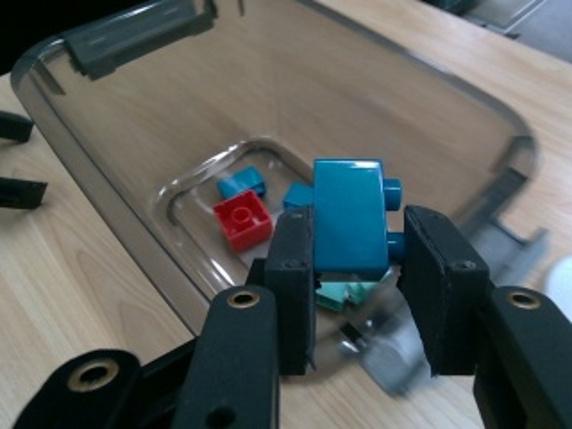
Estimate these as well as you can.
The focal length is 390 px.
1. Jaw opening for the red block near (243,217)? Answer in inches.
The red block near (243,217) is roughly 1.3 inches across.
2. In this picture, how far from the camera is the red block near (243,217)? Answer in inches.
The estimated depth of the red block near (243,217) from the camera is 10.8 inches.
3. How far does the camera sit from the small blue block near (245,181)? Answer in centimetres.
Along the camera's viewing axis, the small blue block near (245,181) is 29.1 centimetres out.
